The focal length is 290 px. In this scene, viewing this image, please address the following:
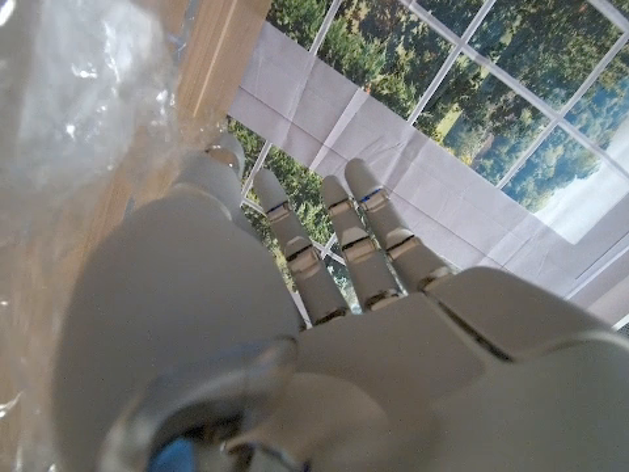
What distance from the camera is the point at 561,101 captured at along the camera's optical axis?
50.1cm

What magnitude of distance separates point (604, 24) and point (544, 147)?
0.539 ft

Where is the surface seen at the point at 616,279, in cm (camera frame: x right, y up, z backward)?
(59.9, -8.1, -61.6)

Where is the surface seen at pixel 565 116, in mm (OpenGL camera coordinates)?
(410, 180, -510)

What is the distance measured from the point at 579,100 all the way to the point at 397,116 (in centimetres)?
28.2

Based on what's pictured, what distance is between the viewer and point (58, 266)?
22.0cm

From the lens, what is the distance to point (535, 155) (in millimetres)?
534

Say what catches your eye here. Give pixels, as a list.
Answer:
- wrap [4, 131]

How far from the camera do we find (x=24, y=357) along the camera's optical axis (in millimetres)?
231

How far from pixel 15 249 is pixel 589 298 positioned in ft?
2.91

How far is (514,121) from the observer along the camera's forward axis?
515 mm

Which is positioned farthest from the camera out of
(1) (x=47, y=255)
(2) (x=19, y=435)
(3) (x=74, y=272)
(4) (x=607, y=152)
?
(4) (x=607, y=152)

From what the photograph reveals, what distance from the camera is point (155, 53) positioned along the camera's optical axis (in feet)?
0.70

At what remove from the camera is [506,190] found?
0.56m

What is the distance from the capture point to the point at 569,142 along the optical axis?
0.52 m

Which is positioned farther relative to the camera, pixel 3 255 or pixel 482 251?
pixel 482 251

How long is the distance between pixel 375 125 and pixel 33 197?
48.0 centimetres

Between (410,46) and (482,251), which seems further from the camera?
(482,251)
